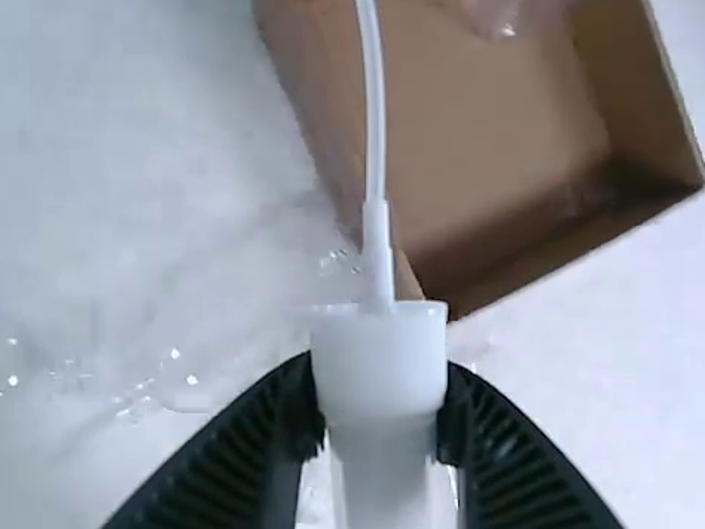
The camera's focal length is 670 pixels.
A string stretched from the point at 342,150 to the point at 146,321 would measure 108 millimetres.
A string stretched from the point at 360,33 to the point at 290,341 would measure 149 millimetres.
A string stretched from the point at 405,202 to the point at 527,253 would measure 72 millimetres.
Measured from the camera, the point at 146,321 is 288 millimetres away.
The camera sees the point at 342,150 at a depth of 274 millimetres.
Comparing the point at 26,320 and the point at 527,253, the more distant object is the point at 527,253.
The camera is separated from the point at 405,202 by 326 millimetres.
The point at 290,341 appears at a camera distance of 301 millimetres.
